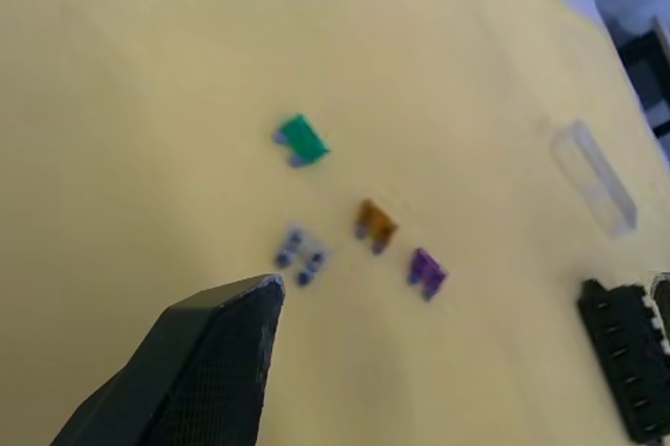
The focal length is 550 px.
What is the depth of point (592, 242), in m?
0.40
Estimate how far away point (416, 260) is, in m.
0.24
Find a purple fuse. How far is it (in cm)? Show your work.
Pixel: (427, 271)
Endpoints: (412, 261), (439, 287)
Apparent size = √((439 - 412)² + (287 - 261)²) = 37 px
True size ≈ 1.7 cm
Distance = focal length × true size / apparent size = 550 × 1.7 / 37 = 25.3 cm
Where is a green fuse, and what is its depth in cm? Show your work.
Pixel: (298, 135)
Endpoints: (284, 124), (313, 161)
Apparent size = √((313 - 284)² + (161 - 124)²) = 47 px
True size ≈ 1.8 cm
Distance = focal length × true size / apparent size = 550 × 1.8 / 47 = 21.1 cm
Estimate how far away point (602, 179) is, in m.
0.41
